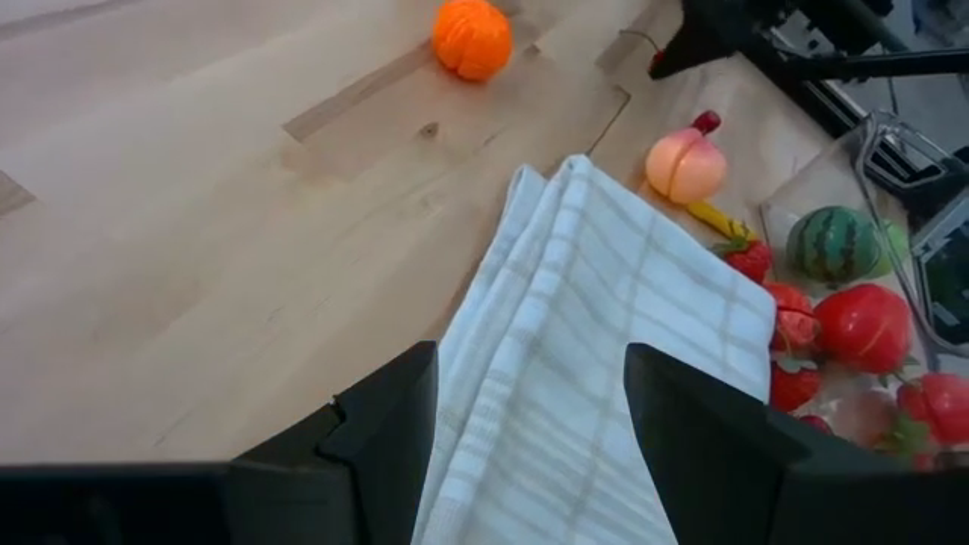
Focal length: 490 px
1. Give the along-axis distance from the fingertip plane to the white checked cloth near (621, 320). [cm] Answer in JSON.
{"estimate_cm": 13.0}
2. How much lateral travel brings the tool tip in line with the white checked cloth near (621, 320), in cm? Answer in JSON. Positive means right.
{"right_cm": 5.7}
